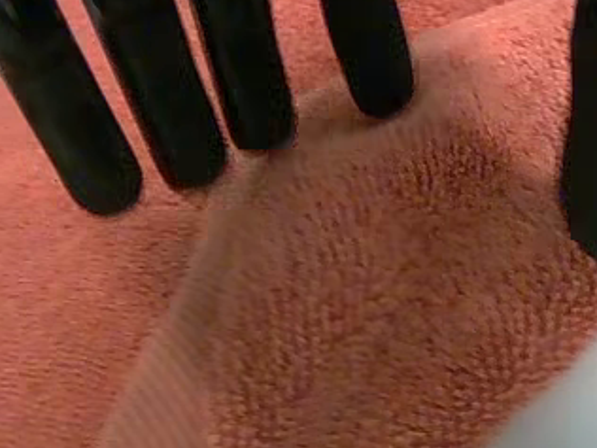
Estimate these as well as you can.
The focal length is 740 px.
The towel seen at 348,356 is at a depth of 0.142 m.
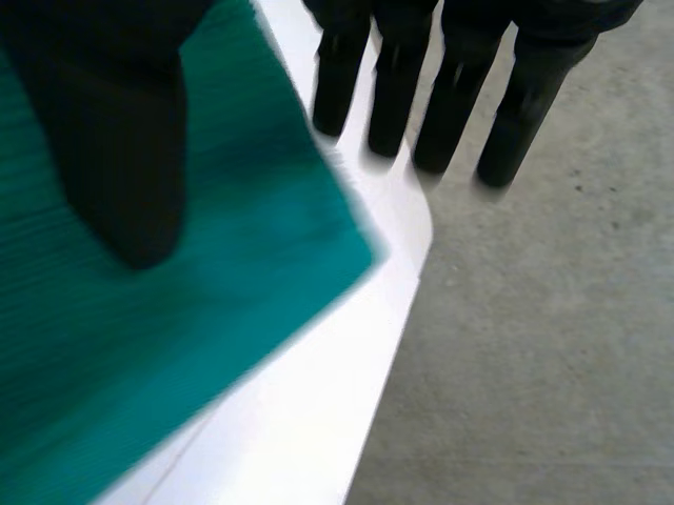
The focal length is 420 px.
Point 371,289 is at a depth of 0.379 m.
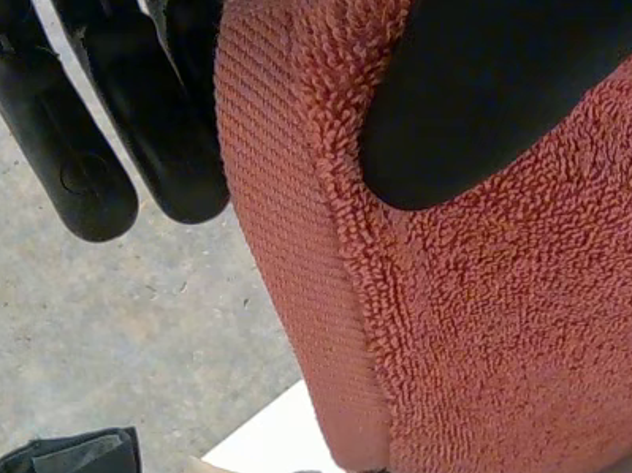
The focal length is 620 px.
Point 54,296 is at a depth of 0.588 m.
